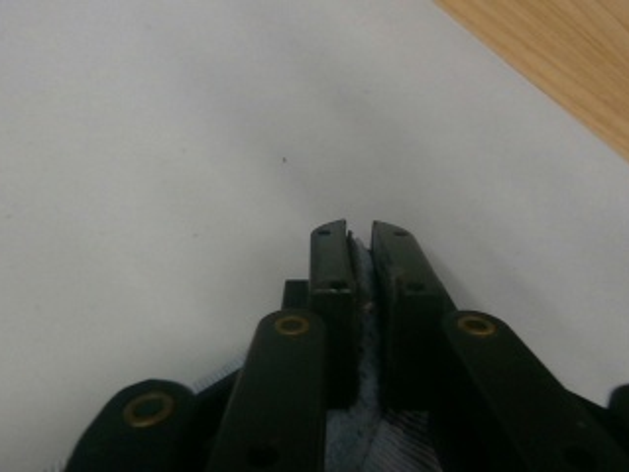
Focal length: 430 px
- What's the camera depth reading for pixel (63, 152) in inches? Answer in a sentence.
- It's 4.9in away.
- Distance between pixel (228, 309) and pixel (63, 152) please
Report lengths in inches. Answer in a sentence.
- The distance is about 2.7in.
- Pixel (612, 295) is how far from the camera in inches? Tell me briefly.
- Close to 4.9in.
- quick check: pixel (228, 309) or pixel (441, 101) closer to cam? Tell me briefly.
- Looks like pixel (228, 309).
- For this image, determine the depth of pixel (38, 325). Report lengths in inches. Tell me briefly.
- Around 4.3in.
